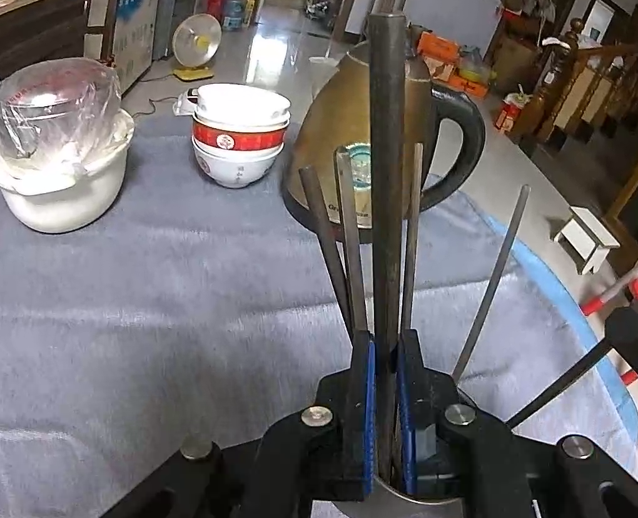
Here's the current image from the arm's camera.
**What's the depth of the point at (456, 112) in this frame, in mm? Reply in plain English.**
In camera coordinates, the point at (456, 112) has a depth of 381 millimeters.

**What's the distance to the wrapped lid at (58, 152) from the camera position, in mm? Reply in plain English.**
In this image, the depth of the wrapped lid at (58, 152) is roughly 284 millimeters.

**Checking: how far is the point at (278, 331) from my camera right now, in mm? Reply in plain English.**
From the lens, the point at (278, 331) is about 336 millimeters away.

**Determine the additional camera distance of the point at (483, 29) over the point at (466, 126). (in mm) Reply in plain English.**
Behind the point at (466, 126), at a greater camera distance, sits the point at (483, 29), by 3395 millimeters.

**Compute the norm of the vector from the point at (349, 436) to the wrapped lid at (58, 152). (in mm) Reply in plain English.**
The vector from the point at (349, 436) to the wrapped lid at (58, 152) has a length of 350 millimeters.

**Depth-wise, the point at (529, 154) or the point at (562, 445): which comes first? Reply in plain English.**
In the depth comparison of the point at (529, 154) and the point at (562, 445), the closer one is the point at (562, 445).

